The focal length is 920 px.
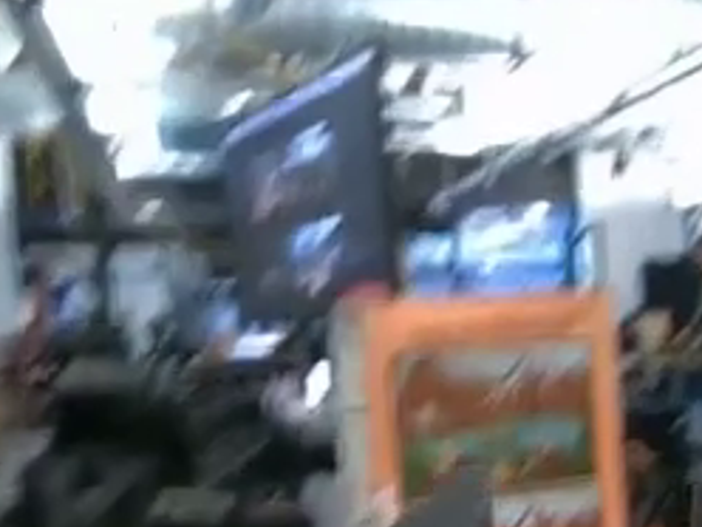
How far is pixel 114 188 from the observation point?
4.781 meters

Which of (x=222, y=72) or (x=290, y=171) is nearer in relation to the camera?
(x=290, y=171)

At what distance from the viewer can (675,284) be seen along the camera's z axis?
470.3cm

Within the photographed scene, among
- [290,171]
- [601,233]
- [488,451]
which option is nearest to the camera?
[488,451]

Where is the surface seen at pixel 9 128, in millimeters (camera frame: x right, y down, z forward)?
(-1575, -621, 4789)

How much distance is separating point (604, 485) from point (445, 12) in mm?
4399

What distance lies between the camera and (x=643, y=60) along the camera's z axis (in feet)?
16.115

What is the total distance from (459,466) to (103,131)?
4.336m

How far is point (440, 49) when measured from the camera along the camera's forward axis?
4852mm

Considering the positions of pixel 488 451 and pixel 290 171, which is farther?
pixel 290 171

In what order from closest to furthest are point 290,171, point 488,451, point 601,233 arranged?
point 488,451 → point 290,171 → point 601,233

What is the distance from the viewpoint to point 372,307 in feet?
2.232

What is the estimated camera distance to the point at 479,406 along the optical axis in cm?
69.0

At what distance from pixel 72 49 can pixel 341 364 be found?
14.549 ft

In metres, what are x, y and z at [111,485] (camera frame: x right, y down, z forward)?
(-0.139, 0.133, 0.572)

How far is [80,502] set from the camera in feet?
1.826

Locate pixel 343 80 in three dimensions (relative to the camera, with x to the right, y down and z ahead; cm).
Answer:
(-0.2, -24.6, 130.4)

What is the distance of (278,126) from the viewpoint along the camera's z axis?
5.007 feet

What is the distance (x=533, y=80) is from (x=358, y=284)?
3.863 m

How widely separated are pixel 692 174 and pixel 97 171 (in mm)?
3044

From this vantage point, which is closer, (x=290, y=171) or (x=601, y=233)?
(x=290, y=171)

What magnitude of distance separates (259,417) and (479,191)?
13.351 ft

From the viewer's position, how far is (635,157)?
4890 millimetres
